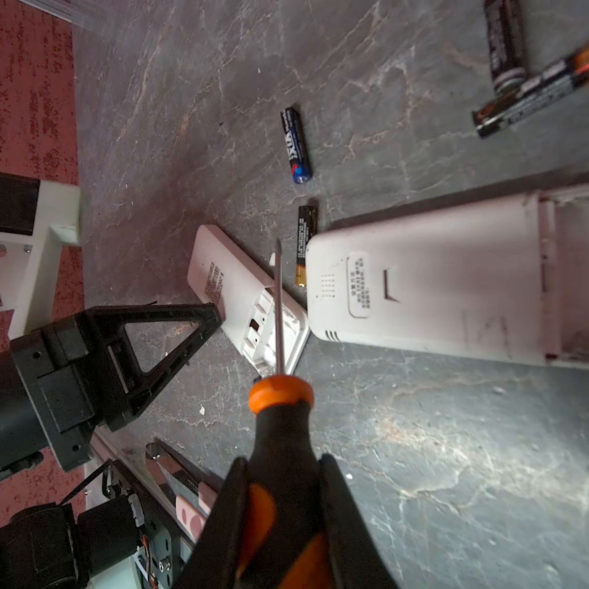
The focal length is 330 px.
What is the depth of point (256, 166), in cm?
23.2
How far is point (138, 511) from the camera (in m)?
0.393
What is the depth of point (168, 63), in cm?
32.1
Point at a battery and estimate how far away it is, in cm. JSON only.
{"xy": [298, 158], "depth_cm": 19.1}
